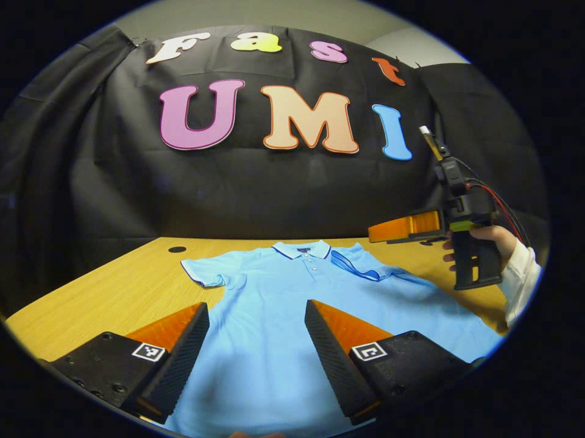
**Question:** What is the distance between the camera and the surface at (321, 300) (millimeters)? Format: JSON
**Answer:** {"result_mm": 291}

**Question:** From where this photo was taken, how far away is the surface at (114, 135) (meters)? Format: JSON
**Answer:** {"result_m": 0.44}

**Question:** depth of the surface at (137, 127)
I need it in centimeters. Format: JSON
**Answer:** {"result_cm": 47}

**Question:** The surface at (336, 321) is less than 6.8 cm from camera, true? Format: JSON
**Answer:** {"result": false}

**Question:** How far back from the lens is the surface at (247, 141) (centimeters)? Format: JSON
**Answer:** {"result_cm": 58}

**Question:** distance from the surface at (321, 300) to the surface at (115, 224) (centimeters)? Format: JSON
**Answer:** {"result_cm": 75}

